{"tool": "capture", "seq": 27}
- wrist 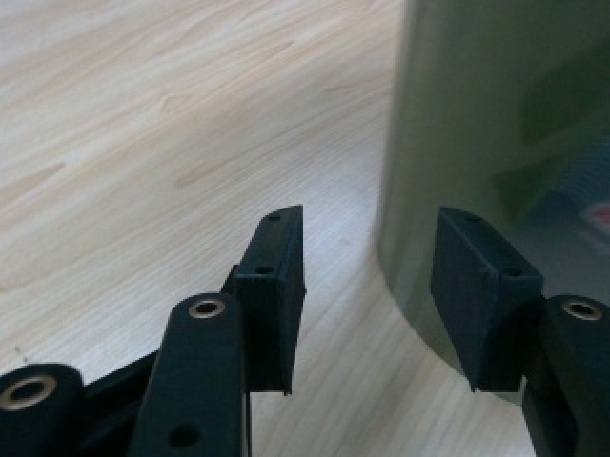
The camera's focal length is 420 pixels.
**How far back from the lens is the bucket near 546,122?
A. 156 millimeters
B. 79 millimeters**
B. 79 millimeters

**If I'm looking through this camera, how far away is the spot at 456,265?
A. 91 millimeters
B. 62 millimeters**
A. 91 millimeters

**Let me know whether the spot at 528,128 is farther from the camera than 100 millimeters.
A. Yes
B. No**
B. No

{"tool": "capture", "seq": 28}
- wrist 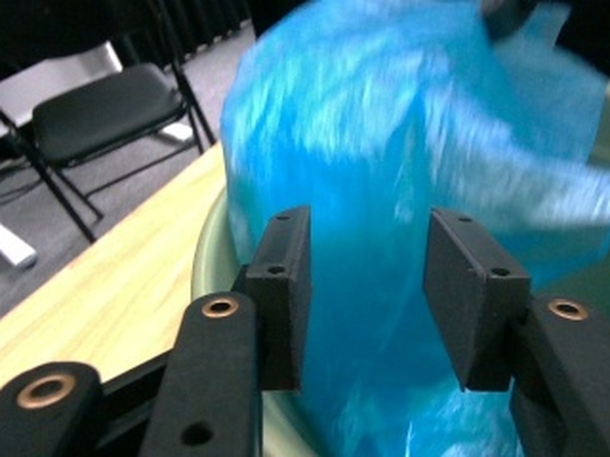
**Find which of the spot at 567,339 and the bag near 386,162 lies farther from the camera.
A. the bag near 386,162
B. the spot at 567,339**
A. the bag near 386,162

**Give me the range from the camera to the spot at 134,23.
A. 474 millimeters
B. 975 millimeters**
B. 975 millimeters

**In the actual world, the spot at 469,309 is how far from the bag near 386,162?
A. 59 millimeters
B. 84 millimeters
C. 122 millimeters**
B. 84 millimeters

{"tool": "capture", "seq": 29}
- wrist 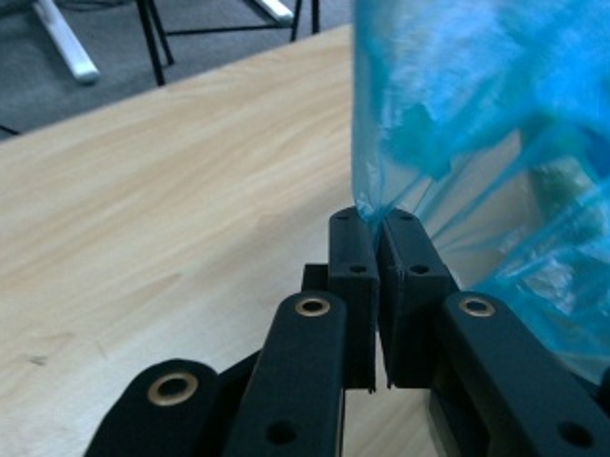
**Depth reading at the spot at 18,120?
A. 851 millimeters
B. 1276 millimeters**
B. 1276 millimeters

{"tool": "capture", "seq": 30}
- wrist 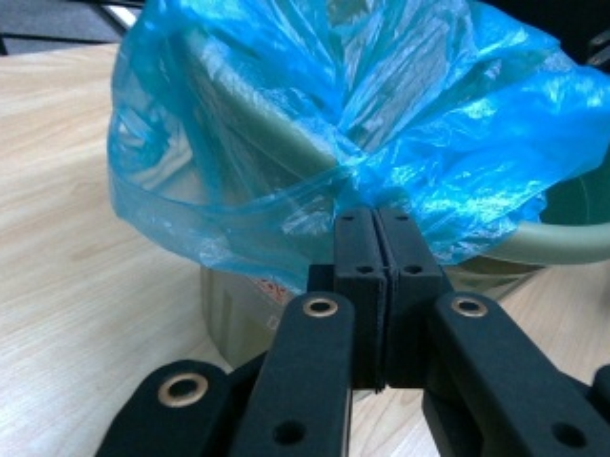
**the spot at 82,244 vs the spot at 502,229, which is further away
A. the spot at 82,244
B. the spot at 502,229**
A. the spot at 82,244

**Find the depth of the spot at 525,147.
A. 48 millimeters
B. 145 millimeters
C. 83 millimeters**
B. 145 millimeters

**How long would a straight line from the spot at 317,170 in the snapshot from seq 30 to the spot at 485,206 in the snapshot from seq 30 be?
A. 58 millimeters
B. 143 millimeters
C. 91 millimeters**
A. 58 millimeters

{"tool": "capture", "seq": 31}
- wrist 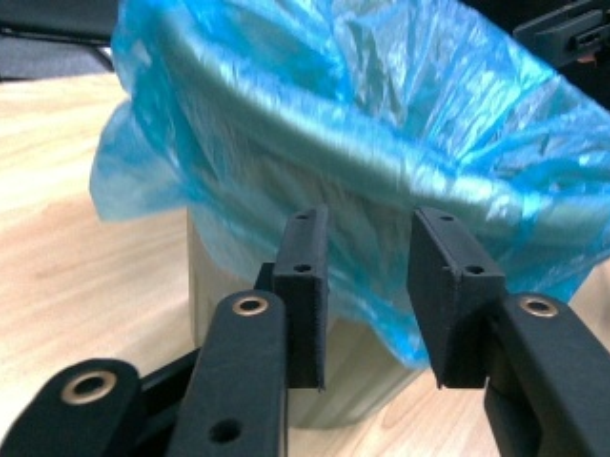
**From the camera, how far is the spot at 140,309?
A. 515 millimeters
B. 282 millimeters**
B. 282 millimeters

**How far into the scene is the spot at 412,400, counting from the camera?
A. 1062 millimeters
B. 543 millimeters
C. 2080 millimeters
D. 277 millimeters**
D. 277 millimeters

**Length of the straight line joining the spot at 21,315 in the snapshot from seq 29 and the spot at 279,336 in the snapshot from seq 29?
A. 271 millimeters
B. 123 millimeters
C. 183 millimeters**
A. 271 millimeters

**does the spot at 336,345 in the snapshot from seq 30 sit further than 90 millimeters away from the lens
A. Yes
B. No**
B. No

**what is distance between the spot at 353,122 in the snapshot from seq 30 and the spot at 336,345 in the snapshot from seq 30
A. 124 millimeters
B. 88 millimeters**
A. 124 millimeters

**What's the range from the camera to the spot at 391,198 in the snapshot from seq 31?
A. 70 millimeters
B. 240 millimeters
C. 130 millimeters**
C. 130 millimeters

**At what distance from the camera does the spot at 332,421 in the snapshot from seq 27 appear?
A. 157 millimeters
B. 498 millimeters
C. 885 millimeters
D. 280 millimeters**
A. 157 millimeters

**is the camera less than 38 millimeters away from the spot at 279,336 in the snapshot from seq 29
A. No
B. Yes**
A. No

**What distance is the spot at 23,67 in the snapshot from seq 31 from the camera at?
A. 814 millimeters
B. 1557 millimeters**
B. 1557 millimeters

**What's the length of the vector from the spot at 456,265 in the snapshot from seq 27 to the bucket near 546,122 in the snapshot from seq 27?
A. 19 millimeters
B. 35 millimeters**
B. 35 millimeters

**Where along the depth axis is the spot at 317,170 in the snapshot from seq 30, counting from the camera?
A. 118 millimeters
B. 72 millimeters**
A. 118 millimeters

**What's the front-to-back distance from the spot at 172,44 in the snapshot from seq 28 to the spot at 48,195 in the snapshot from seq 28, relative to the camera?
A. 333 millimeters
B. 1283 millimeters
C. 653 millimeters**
C. 653 millimeters

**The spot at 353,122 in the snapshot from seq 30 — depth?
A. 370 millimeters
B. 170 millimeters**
B. 170 millimeters

